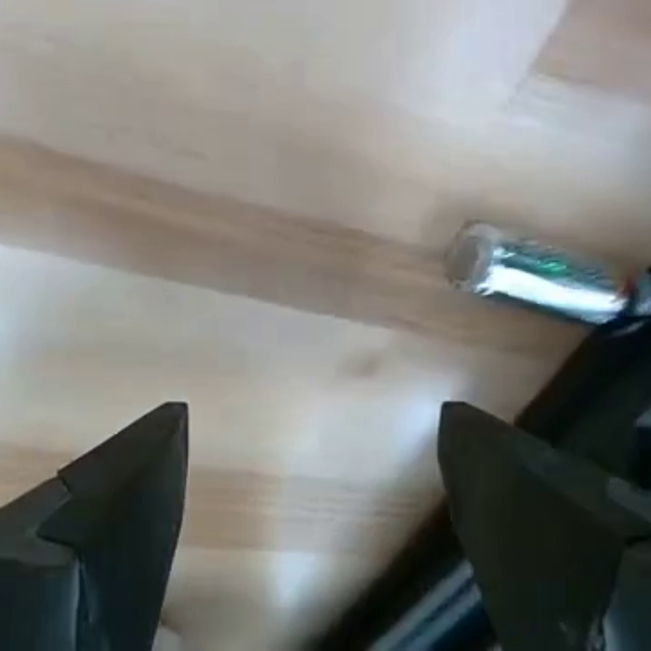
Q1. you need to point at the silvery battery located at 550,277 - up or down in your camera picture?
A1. up

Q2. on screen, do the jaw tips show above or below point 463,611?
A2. above

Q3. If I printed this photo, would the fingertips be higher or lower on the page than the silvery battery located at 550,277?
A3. lower

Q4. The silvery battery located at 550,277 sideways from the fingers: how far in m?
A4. right by 0.05 m

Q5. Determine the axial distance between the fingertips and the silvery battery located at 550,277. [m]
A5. 0.02 m

